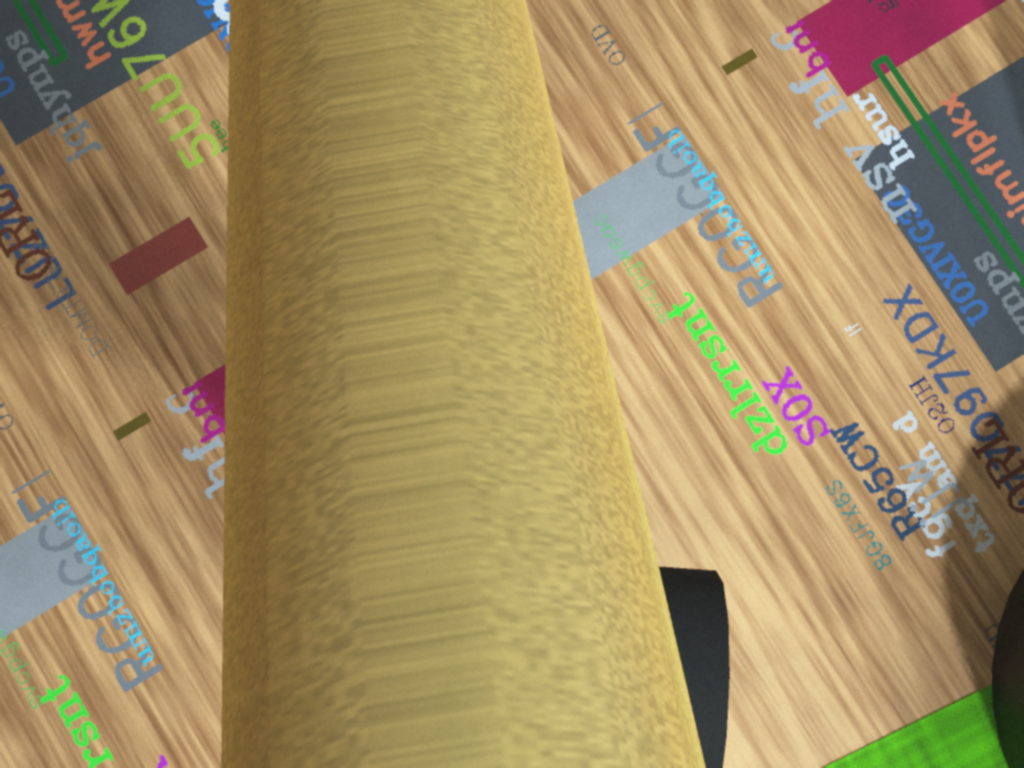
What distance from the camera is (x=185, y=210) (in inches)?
22.04

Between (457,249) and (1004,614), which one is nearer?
(457,249)

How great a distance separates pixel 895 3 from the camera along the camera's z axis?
573mm

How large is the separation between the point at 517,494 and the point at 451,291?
0.093 ft

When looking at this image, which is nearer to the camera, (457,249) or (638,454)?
(457,249)

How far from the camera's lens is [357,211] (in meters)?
0.168

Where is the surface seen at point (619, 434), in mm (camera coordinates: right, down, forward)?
(12, 6, 164)

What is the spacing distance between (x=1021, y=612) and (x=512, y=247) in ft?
1.337

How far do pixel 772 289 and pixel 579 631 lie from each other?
17.25 inches

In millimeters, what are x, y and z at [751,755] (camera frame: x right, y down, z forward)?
(90, 139, 530)

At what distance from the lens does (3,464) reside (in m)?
0.545

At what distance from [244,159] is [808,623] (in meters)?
0.396

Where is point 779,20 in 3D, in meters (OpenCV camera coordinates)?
(0.108, -0.147, 0.572)

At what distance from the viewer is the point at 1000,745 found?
53.0 centimetres

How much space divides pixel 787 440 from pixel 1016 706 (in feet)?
0.413

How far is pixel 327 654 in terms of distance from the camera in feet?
0.430

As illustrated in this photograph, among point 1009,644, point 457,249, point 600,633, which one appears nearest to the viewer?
point 600,633

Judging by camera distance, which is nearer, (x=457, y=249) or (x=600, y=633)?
(x=600, y=633)

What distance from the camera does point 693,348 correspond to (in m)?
0.552

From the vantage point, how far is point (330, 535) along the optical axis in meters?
0.139

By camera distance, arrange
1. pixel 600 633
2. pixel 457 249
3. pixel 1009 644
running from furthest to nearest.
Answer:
pixel 1009 644
pixel 457 249
pixel 600 633

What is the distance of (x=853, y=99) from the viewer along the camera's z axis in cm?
56.7

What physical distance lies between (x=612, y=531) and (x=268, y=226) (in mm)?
60
